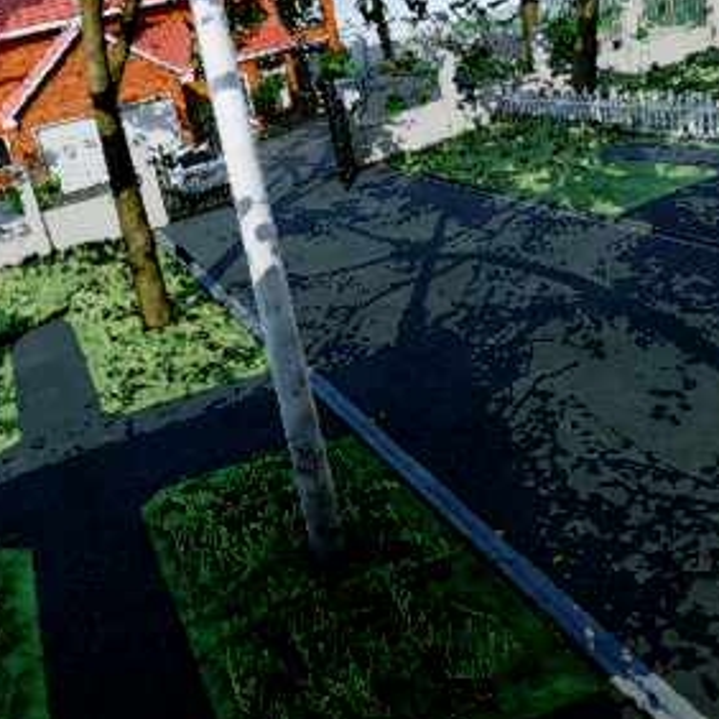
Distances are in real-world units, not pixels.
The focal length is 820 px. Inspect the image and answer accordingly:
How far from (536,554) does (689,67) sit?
2240 centimetres

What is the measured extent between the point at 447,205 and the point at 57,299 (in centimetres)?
897

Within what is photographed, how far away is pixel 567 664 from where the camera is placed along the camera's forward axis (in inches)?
271

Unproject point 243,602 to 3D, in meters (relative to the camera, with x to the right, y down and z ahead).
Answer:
(-1.12, 2.20, 7.74)

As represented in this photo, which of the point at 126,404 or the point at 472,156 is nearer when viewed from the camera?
the point at 126,404

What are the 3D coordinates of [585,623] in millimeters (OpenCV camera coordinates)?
(1725, 2059, 7238)

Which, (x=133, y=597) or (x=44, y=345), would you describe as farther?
(x=44, y=345)

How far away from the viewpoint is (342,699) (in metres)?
6.66

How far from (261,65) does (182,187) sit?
12.2 m

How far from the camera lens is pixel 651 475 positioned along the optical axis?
881 cm

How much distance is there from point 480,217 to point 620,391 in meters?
7.86

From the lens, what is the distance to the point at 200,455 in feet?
33.6

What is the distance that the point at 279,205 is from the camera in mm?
21599

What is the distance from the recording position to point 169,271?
1728cm

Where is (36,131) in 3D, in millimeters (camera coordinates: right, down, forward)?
(-11361, -8033, 26586)

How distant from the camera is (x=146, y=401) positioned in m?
11.8

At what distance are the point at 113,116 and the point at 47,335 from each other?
4.72m

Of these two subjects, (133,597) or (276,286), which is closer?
(276,286)

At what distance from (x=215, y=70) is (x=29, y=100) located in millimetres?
23489

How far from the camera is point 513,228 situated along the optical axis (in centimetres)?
1646

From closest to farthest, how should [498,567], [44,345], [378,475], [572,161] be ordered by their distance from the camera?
[498,567]
[378,475]
[44,345]
[572,161]

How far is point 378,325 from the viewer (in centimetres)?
1325

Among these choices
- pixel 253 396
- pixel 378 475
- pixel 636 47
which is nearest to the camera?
pixel 378 475
